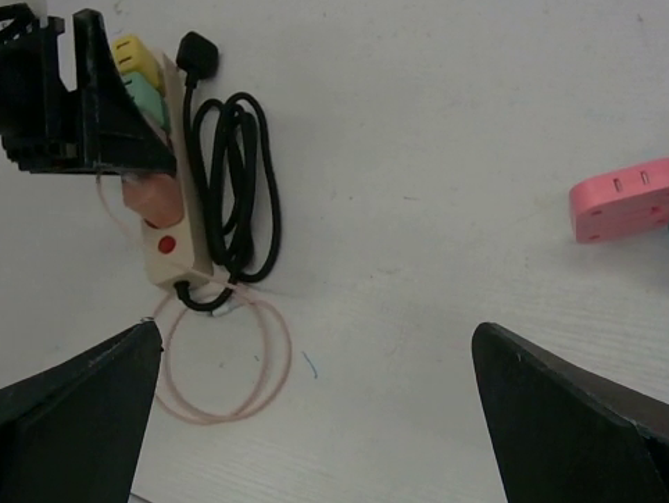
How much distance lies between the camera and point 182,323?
1.478ft

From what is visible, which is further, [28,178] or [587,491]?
[28,178]

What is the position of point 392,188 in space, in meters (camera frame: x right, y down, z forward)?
(0.044, -0.048, 0.422)

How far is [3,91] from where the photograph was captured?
1.037 ft

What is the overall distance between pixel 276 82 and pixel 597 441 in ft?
1.511

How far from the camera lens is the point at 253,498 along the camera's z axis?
0.381m

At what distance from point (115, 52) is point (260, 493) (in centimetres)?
38.3

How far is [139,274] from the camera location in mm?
484

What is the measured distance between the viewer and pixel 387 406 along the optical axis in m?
0.370

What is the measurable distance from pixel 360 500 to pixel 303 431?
6.1 centimetres

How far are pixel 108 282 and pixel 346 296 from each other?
232mm

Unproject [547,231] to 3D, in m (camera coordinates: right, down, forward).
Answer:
(0.143, -0.013, 0.371)

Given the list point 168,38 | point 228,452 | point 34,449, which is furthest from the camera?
point 168,38

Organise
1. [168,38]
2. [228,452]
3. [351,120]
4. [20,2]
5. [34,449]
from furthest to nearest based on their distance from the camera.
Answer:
[168,38] → [351,120] → [228,452] → [20,2] → [34,449]

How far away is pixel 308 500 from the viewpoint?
36.7 centimetres

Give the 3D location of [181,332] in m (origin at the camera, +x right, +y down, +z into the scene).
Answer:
(-0.127, 0.067, 0.447)

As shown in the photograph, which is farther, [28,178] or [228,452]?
[28,178]

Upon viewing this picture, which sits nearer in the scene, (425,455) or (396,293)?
(425,455)

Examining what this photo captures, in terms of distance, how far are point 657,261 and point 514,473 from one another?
10.94 inches

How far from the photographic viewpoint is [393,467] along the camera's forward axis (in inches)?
13.98

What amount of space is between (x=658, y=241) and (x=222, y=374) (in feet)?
1.041

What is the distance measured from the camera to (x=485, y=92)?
421 mm

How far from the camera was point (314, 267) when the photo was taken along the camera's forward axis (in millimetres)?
423
